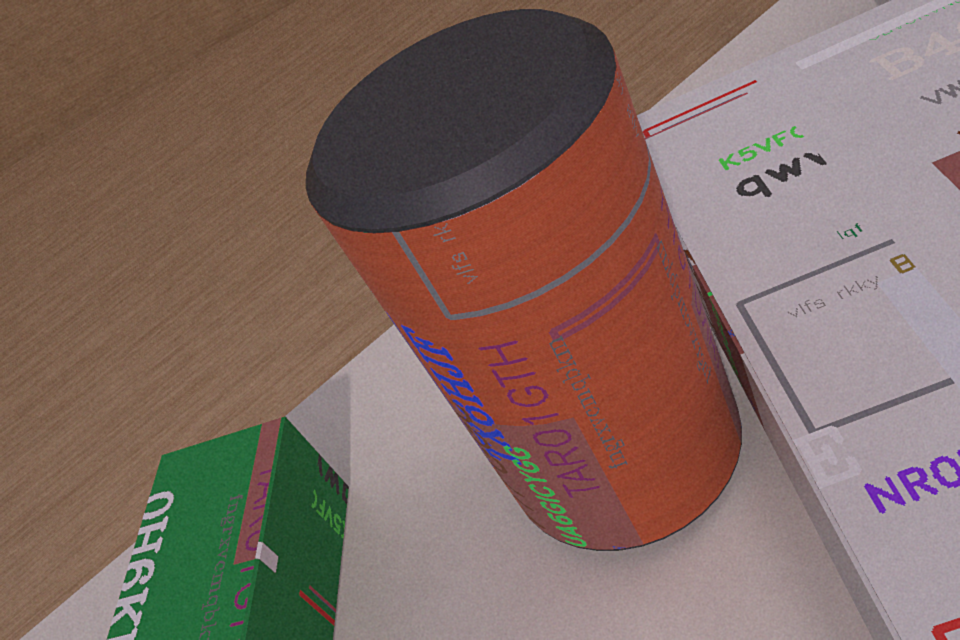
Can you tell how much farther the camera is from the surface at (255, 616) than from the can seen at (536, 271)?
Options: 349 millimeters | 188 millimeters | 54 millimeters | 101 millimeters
54 millimeters

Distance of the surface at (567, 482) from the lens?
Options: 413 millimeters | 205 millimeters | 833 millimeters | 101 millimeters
205 millimeters

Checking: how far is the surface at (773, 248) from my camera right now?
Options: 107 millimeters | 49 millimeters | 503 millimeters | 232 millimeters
232 millimeters

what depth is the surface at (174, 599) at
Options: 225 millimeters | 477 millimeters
225 millimeters

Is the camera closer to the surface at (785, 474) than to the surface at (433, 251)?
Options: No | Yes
No

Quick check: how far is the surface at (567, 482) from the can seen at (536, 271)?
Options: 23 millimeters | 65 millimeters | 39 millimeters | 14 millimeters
65 millimeters

